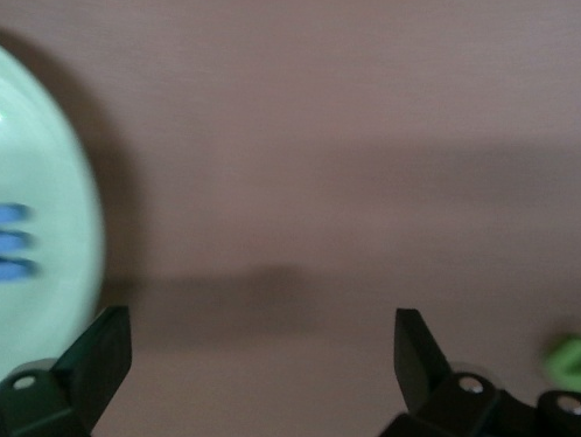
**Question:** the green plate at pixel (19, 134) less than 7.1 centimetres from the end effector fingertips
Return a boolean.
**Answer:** False

